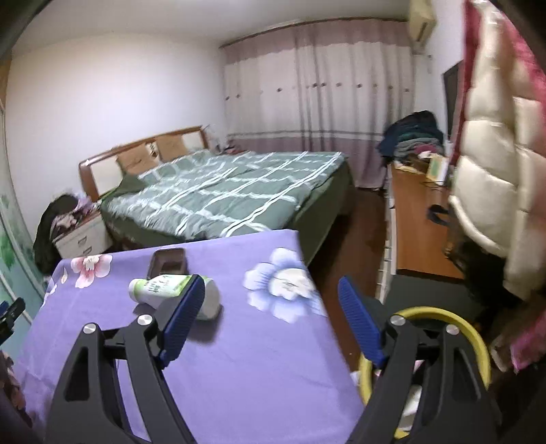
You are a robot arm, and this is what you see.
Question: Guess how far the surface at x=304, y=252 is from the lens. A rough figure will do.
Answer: approximately 1.07 m

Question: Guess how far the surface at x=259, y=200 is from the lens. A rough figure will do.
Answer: approximately 1.03 m

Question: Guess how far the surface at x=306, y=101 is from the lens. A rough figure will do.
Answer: approximately 2.56 m

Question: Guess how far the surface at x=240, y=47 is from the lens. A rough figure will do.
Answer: approximately 2.52 m

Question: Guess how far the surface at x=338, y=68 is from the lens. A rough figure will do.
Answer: approximately 2.13 m

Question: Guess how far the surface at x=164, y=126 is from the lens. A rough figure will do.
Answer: approximately 2.32 m

